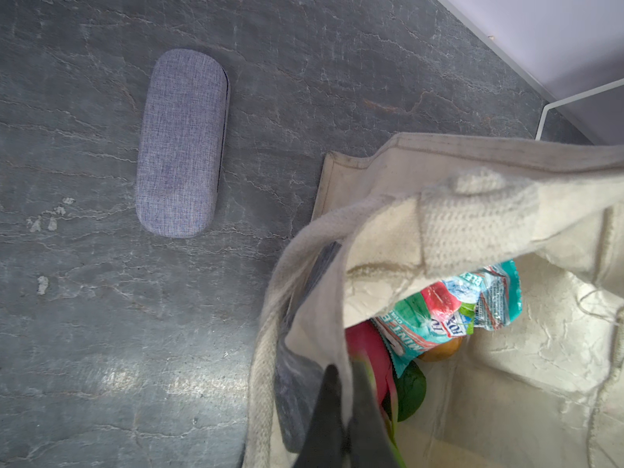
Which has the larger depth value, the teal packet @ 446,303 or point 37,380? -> Point 37,380
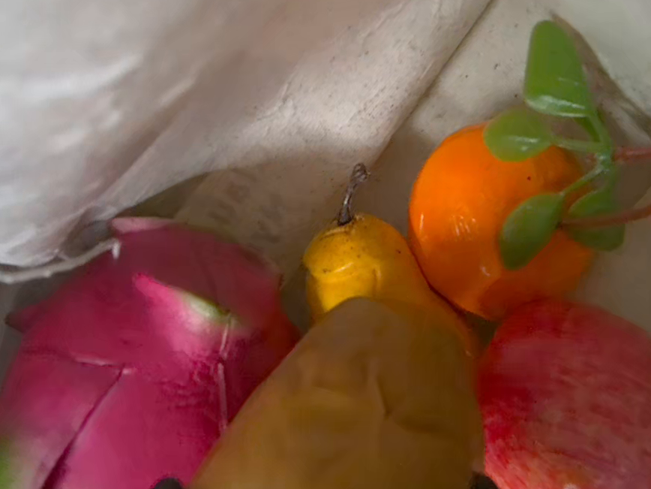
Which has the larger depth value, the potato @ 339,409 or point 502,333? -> Point 502,333
